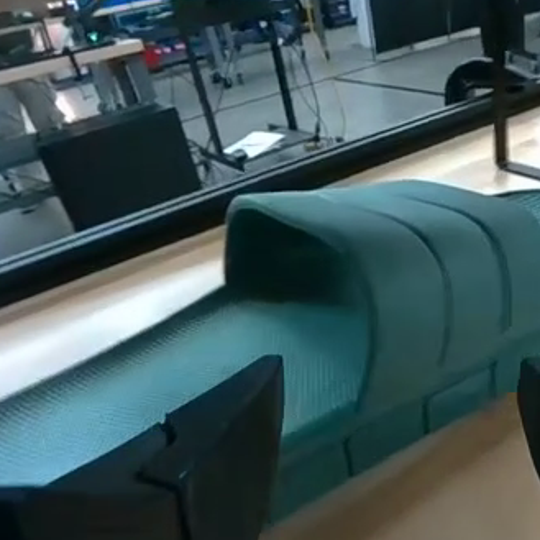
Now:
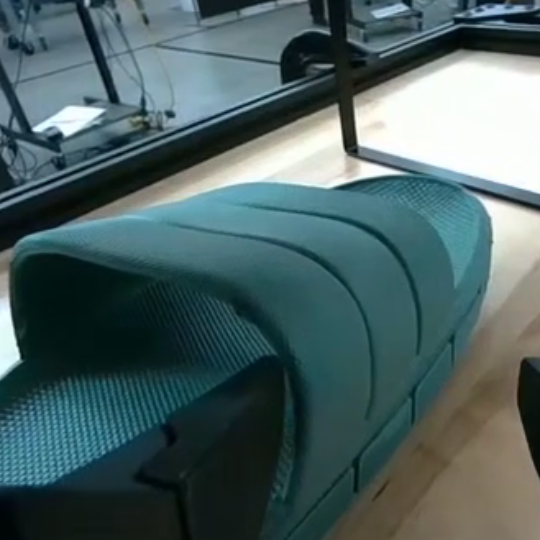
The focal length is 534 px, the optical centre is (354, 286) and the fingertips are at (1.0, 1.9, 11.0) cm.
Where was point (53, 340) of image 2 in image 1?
[247, 271]
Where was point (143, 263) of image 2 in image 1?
[303, 221]
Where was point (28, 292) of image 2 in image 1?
[235, 236]
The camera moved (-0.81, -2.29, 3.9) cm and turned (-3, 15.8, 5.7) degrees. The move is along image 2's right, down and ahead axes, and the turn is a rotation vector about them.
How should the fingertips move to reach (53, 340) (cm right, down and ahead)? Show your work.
Match in image 1: (247, 271)
Lens distortion: small
Corrected for the turn = (247, 271) rotated by (3, -15.8, -5.7) degrees = (78, 260)
Disparity in y = 260 - 340 = -80 px
Pixels from centre = 260 - 286 = -26 px
Depth = (focal length * move down - pixels from centre * move ahead) / disparity = (534 * (-2.29) - (-26) * 3.9) / (-80) = (-1222.86 - (-101.4)) / (-80) = -1121.46 / (-80) = 14.0 cm
Right of the camera = (x - centre x) * depth / focal length = (53 - 354) * 14.0 / 534 = -7.9 cm
Down from the camera = (y - centre y) * depth / focal length = (340 - 286) * 14.0 / 534 = 1.4 cm
Offset = (right, down, depth) - fingertips = (-7.9, 1.4, 14.0) - (1.0, 1.9, 11.0) = (-8.9, -0.5, 3.0) cm
If I closed now, would that point be between the fingertips? no
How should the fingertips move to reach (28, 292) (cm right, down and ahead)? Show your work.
Match in image 1: (235, 236)
Lens distortion: small
Corrected for the turn = (235, 236) rotated by (3, -15.8, -5.7) degrees = (58, 222)
Disparity in y = 222 - 292 = -70 px
Pixels from centre = 222 - 286 = -64 px
Depth = (focal length * move down - pixels from centre * move ahead) / disparity = (534 * (-2.29) - (-64) * 3.9) / (-70) = (-1222.86 - (-249.6)) / (-70) = -973.26 / (-70) = 13.9 cm
Right of the camera = (x - centre x) * depth / focal length = (28 - 354) * 13.9 / 534 = -8.5 cm
Down from the camera = (y - centre y) * depth / focal length = (292 - 286) * 13.9 / 534 = 0.2 cm
Offset = (right, down, depth) - fingertips = (-8.5, 0.2, 13.9) - (1.0, 1.9, 11.0) = (-9.5, -1.7, 2.9) cm
If I closed now, would that point be between the fingertips? no
